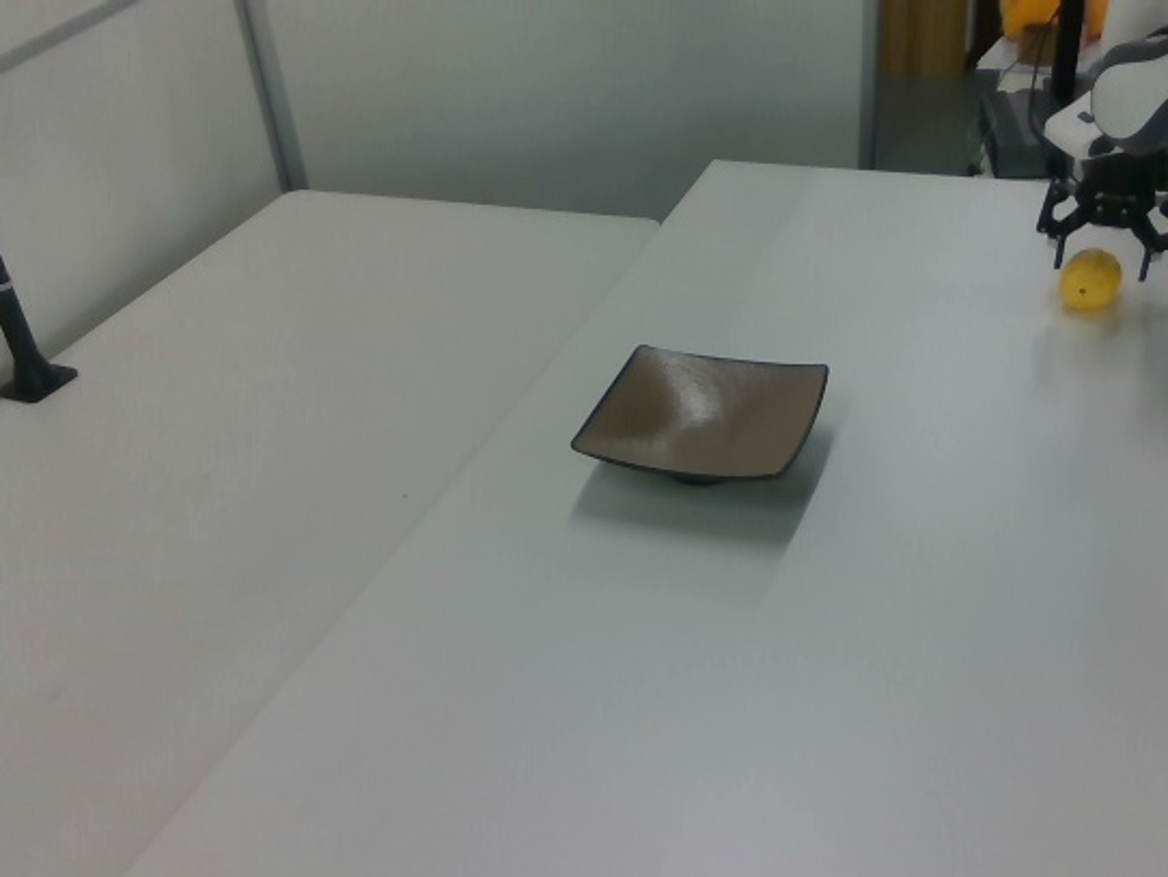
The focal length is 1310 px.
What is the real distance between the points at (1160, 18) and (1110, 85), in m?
0.113
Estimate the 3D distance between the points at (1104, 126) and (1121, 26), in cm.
12.4
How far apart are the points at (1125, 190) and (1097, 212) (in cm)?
4.9
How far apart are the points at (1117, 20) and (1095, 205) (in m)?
0.210
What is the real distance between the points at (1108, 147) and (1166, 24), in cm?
12.8
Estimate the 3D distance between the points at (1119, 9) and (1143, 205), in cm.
22.6
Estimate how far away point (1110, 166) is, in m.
1.384
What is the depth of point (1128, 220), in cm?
143.6
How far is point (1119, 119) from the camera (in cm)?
122.0
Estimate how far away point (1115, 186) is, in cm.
139.5
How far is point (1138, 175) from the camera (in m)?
1.384
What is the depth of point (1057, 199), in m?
1.456
